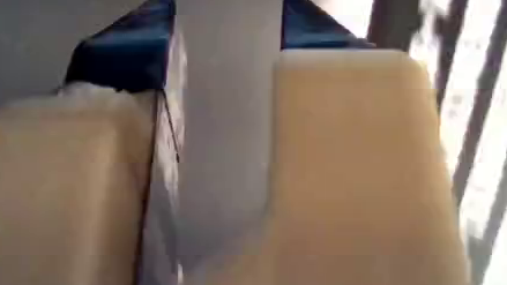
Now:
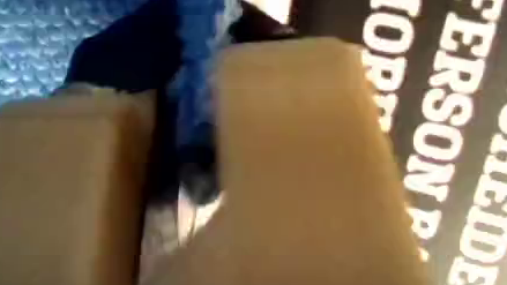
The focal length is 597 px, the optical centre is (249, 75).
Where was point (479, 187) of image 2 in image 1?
out of view
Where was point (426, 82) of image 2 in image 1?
out of view
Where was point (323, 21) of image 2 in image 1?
out of view
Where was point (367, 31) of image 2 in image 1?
out of view
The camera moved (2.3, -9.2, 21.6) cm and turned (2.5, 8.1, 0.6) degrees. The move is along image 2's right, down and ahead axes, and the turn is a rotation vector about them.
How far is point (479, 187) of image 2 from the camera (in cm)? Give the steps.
Match in image 1: out of view, so can't triangulate
Estimated depth: about 36.6 cm
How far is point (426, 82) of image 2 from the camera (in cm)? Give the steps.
Match in image 1: out of view, so can't triangulate
Estimated depth: about 35.7 cm
